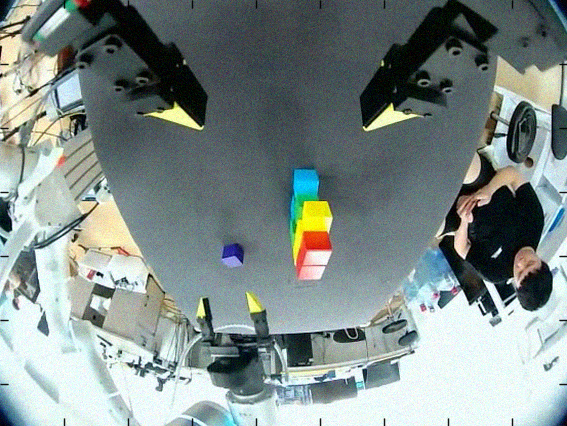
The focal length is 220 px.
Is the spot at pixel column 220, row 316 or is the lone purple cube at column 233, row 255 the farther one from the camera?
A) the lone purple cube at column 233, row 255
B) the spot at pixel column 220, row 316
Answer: B
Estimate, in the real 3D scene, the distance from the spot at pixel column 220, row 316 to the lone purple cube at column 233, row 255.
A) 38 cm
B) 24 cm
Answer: A
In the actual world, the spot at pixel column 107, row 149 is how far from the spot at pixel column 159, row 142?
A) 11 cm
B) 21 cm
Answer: A
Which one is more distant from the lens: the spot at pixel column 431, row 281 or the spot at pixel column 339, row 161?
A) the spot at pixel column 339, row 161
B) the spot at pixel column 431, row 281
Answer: B
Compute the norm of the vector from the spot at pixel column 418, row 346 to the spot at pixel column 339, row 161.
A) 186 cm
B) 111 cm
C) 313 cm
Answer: C
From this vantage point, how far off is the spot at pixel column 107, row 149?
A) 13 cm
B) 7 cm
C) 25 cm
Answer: C
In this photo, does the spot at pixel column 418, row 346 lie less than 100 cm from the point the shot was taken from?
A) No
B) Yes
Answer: A
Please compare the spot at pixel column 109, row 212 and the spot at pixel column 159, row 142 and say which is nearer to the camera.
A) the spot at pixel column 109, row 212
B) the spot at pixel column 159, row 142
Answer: B
